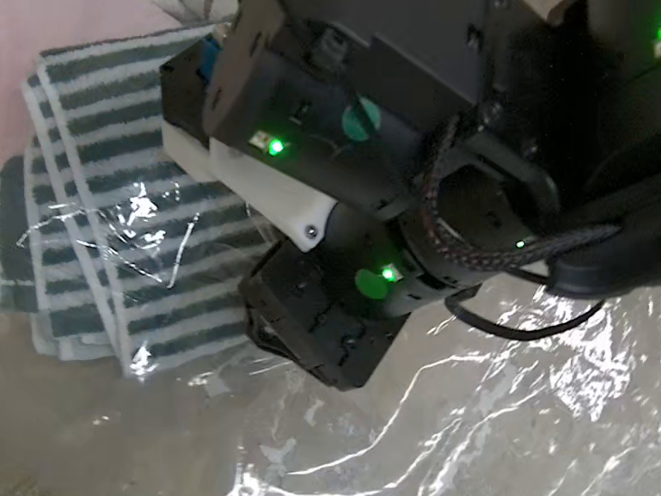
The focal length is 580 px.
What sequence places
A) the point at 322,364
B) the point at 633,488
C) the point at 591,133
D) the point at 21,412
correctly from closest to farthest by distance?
the point at 591,133 < the point at 322,364 < the point at 633,488 < the point at 21,412

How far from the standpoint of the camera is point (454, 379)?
358 millimetres

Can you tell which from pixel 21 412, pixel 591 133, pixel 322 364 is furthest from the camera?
pixel 21 412

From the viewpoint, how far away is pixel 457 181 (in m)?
0.173

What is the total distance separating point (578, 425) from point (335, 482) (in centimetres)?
15.7

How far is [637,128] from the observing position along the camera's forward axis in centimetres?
13.2

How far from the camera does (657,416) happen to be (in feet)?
1.124

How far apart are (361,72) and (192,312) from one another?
231 mm

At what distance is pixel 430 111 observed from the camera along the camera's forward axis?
0.150 meters

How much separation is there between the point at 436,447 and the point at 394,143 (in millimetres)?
237

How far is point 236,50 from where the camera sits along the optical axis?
16.8cm

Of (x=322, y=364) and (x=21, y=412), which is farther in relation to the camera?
(x=21, y=412)

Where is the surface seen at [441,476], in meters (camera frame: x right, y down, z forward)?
(0.068, 0.130, 0.334)

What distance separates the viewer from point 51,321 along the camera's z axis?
33.9 centimetres

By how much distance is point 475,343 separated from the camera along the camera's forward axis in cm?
36.7

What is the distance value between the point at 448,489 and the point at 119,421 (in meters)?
0.200

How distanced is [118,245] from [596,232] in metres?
0.273

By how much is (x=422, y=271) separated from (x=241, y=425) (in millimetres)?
190

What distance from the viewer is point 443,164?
6.05 inches

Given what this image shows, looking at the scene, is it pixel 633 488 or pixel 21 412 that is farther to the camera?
pixel 21 412

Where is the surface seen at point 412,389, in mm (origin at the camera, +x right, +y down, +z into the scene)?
(53, 85, 356)

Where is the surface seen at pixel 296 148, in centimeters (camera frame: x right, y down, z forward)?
(-0.8, -2.4, 16.0)
